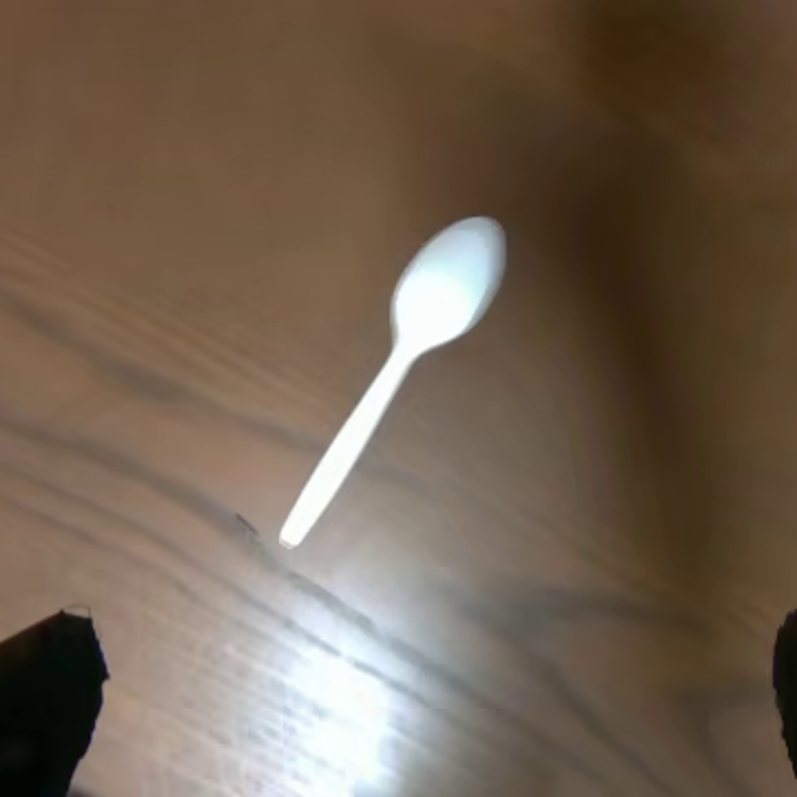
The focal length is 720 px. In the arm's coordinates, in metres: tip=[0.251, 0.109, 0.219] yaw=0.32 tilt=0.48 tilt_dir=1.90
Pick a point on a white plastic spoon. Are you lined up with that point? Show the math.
White plastic spoon: at (448, 286)
Spot straight below the gripper: (430, 485)
Error right in the image ~ 0.007 m
Error up in the image ~ 0.088 m
Image right, in the arm's axes = (cos(yaw), sin(yaw)) = (cos(0.32), sin(0.32)) = (0.949, 0.315)
Image up, in the arm's axes = (-sin(yaw), cos(yaw)) = (-0.315, 0.949)
Move = error right * image right + error up * image up = 0.007 * (0.949, 0.315) + 0.088 * (-0.315, 0.949) = (-0.021, 0.086) m
Target = tip + move = (0.251, 0.109) + (-0.021, 0.086) = (0.230, 0.195) m
Distance to move = sqrt((-0.021)**2 + 0.086**2) = 0.089 m
Lined up (within 0.02 m)? 0.089 >= 0.02, so no
